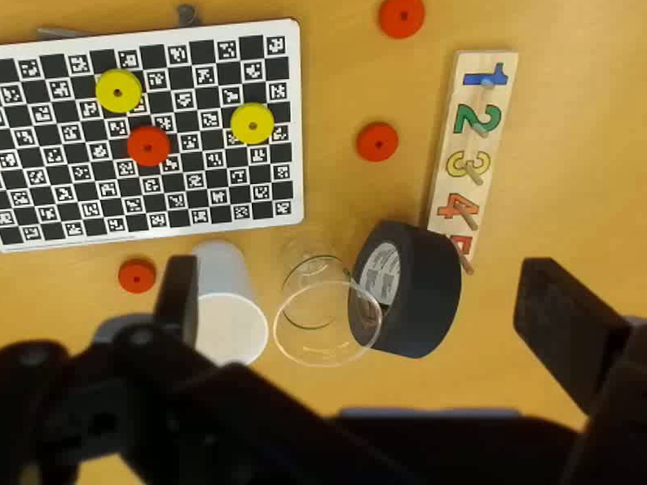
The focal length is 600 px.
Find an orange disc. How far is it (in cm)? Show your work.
Location: (376, 140)
Opposite edges: (357, 142), (398, 142)
Span in the image = 398 - 357 = 41 px
Real span ≈ 3.7 cm
Depth = focal length · real span / span in the image = 600 · 3.7 / 41 = 54.1 cm
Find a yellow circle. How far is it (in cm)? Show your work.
Location: (119, 91)
Opposite edges: (95, 91), (141, 91)
Span in the image = 141 - 95 = 46 px
Real span ≈ 3.7 cm
Depth = focal length · real span / span in the image = 600 · 3.7 / 46 = 48.3 cm
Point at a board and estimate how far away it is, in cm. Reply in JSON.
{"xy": [65, 193], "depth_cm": 54.5}
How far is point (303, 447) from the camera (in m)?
0.080
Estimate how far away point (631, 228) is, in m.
0.621
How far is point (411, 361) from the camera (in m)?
0.691
